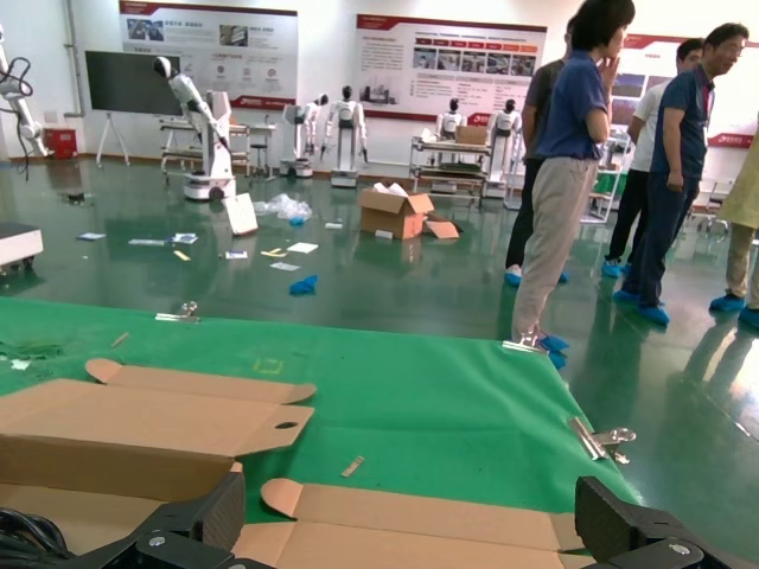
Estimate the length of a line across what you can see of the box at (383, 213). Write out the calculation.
Actual span: about 60.8 cm
Edge pixels: (361, 212), (424, 217)
Span in the image = sqrt((424 - 361)^2 + (217 - 212)^2) = 63 px
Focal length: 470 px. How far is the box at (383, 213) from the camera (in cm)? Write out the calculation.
Depth = focal length * actual span / span in the image = 470 * 60.8 / 63 = 453.6 cm
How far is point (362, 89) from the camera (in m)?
6.303
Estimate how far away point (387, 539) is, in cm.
39.9
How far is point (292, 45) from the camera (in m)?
6.135
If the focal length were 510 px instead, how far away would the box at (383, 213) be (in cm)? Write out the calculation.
Depth = focal length * actual span / span in the image = 510 * 60.8 / 63 = 492.2 cm
